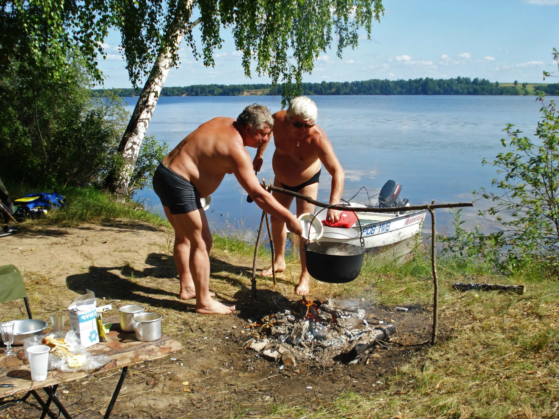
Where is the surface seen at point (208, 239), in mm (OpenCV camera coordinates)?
(-623, 262, 3846)

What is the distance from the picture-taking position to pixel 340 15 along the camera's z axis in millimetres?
8859

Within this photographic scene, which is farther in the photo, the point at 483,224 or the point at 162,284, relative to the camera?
the point at 483,224

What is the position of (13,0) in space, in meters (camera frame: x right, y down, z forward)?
(-3.18, -2.50, 5.24)

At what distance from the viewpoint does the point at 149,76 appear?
8.18 m

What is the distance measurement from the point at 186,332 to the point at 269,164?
14615mm

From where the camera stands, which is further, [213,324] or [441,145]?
[441,145]

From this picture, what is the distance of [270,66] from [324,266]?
515cm

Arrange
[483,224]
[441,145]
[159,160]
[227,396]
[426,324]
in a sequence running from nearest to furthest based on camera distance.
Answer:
[227,396]
[426,324]
[159,160]
[483,224]
[441,145]

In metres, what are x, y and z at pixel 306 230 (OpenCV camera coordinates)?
(0.25, 0.20, 4.04)

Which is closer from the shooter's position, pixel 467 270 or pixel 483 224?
pixel 467 270

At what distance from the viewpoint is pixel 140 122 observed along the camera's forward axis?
8251mm

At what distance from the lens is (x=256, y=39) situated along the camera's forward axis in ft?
23.2

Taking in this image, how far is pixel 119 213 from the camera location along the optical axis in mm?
7189

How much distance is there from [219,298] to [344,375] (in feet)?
5.93

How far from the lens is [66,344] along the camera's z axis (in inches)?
83.1

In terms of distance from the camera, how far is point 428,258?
22.4 feet

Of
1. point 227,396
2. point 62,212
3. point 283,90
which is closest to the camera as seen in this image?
point 227,396

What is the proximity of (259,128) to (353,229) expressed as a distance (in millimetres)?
4199

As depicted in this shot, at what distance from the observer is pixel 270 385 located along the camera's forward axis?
2959 mm

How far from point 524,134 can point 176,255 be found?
2294 cm

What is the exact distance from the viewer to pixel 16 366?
2063mm

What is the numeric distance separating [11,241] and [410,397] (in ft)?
16.6
